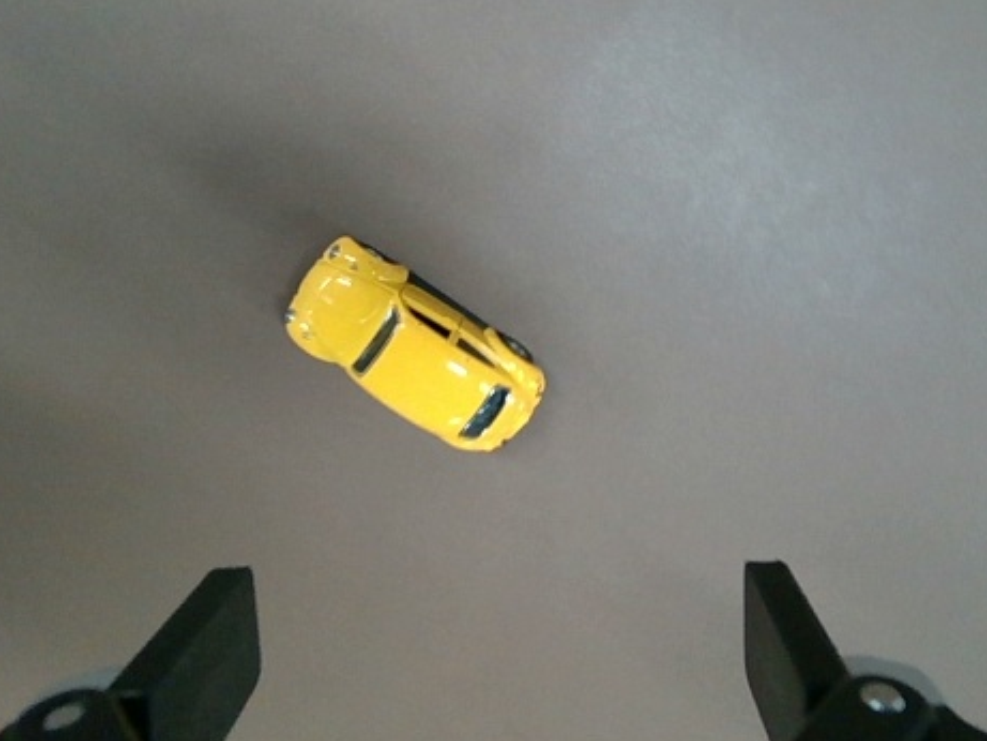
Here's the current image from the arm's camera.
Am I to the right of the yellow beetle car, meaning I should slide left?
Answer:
yep
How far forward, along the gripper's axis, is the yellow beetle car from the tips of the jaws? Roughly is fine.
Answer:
~142mm
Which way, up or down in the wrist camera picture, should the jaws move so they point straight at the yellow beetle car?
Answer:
up
